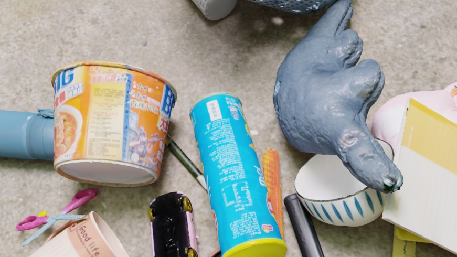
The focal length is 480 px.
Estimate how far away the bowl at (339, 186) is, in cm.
54.9
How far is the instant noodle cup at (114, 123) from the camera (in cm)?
57.9
